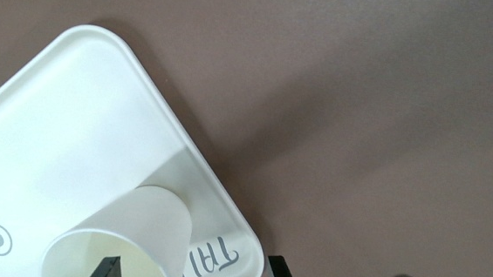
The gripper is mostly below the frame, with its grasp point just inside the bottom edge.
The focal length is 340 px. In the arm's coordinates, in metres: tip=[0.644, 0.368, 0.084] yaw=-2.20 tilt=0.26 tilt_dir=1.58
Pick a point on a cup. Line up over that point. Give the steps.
Cup: at (130, 239)
Going straight down, the gripper lands at: (222, 200)
Gap right in the picture ≈ -0.031 m
Gap up in the picture ≈ 0.012 m, after correcting for the viewing angle (in raw pixels, the point is below the landing spot)
Picture right, in the arm's axes = (cos(yaw), sin(yaw)) = (cos(-2.20), sin(-2.20)) = (-0.589, -0.808)
Picture up, in the arm's axes = (-sin(yaw), cos(yaw)) = (0.808, -0.589)
Move = gap right × picture right + gap up × picture up = -0.031 × (-0.589, -0.808) + 0.012 × (0.808, -0.589) = (0.028, 0.018) m
New position = tip + move = (0.644, 0.368) + (0.028, 0.018) = (0.672, 0.386) m
Length of the move = √(0.028² + 0.018²) = 0.033 m
Lined up to begin with (within 0.02 m)? 0.033 ≥ 0.02, so no
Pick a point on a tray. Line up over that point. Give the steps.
Tray: at (65, 136)
Going straight down, the gripper lands at: (222, 200)
Gap right in the picture ≈ -0.118 m
Gap up in the picture ≈ 0.043 m
Picture right, in the arm's axes = (cos(yaw), sin(yaw)) = (cos(-2.20), sin(-2.20)) = (-0.589, -0.808)
Picture up, in the arm's axes = (-sin(yaw), cos(yaw)) = (0.808, -0.589)
Move = gap right × picture right + gap up × picture up = -0.118 × (-0.589, -0.808) + 0.043 × (0.808, -0.589) = (0.104, 0.070) m
New position = tip + move = (0.644, 0.368) + (0.104, 0.070) = (0.748, 0.438) m
Length of the move = √(0.104² + 0.070²) = 0.125 m
Lined up to begin with (within 0.02 m)? 0.125 ≥ 0.02, so no
